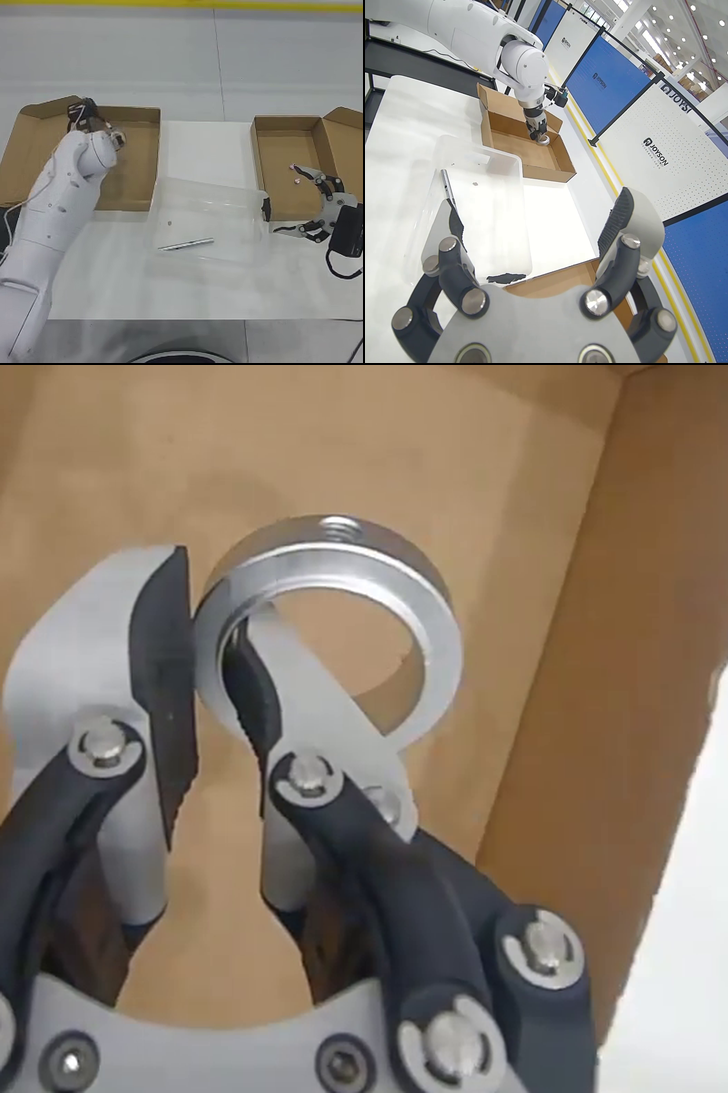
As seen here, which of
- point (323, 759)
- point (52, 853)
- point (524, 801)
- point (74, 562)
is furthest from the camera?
point (524, 801)

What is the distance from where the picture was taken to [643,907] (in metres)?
0.213

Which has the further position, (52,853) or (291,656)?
(291,656)

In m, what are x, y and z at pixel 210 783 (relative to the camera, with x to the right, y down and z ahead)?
(-0.049, 0.019, 0.221)

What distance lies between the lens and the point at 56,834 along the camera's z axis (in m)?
0.080

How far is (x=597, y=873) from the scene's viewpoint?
22.7 centimetres

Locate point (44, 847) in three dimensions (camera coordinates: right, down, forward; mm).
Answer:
(-38, 15, 78)

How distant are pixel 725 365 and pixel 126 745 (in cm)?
22.8

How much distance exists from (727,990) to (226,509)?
11.77 inches

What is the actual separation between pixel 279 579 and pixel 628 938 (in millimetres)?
149

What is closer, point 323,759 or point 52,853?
point 52,853

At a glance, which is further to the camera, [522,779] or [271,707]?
[522,779]

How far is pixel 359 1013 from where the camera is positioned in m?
0.071

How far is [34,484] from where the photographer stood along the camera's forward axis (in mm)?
174

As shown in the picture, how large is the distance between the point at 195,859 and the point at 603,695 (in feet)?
0.466

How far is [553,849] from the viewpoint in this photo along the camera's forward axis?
9.54 inches

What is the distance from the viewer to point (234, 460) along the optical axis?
19.9cm

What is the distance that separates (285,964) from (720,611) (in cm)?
17.5

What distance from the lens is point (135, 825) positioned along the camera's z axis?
94 millimetres

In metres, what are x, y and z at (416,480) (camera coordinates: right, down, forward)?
(0.019, -0.084, 0.227)

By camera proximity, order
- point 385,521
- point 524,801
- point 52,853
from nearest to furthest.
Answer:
1. point 52,853
2. point 385,521
3. point 524,801

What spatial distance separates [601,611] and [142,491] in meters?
0.159

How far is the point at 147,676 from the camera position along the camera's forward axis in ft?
0.354
